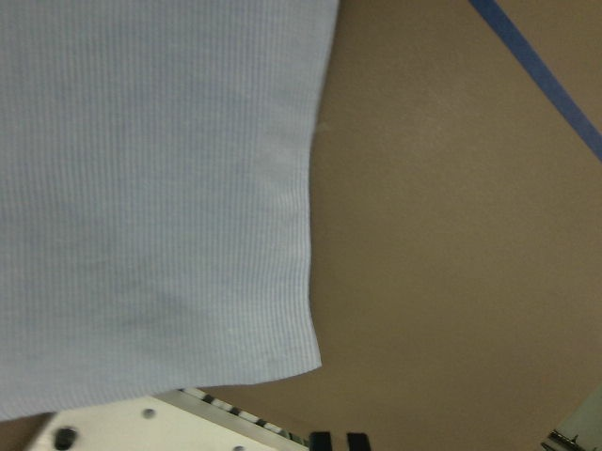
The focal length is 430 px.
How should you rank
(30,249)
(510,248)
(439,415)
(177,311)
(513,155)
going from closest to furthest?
(30,249) < (177,311) < (513,155) < (510,248) < (439,415)

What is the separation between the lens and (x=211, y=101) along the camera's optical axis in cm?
20.3

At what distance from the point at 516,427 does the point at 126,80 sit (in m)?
0.36

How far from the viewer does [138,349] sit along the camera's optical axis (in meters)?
0.23

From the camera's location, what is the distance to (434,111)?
0.24m

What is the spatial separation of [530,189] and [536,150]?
0.02 m

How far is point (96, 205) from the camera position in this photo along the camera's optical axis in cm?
20.7

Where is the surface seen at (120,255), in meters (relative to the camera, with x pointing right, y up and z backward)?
(-0.090, -0.015, -0.217)

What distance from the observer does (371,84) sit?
226 mm

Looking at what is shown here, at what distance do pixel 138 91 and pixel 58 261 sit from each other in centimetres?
9.0

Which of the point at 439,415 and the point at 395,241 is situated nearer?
the point at 395,241

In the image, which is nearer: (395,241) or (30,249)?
(30,249)

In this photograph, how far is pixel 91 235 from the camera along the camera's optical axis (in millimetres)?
211

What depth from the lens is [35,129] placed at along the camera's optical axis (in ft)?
0.63

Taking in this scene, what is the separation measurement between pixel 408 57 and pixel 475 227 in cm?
11.1

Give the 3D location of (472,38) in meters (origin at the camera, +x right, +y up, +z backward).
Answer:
(0.090, 0.098, -0.230)

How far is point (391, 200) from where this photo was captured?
0.819 ft

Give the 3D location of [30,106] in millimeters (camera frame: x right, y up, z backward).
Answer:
(-119, 51, -189)

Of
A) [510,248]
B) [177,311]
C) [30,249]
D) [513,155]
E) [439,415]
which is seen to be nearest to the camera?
[30,249]

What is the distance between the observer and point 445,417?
314 millimetres

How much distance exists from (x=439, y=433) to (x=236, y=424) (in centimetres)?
15.1

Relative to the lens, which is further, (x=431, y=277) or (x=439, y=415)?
(x=439, y=415)

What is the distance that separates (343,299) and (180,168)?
12.3 cm
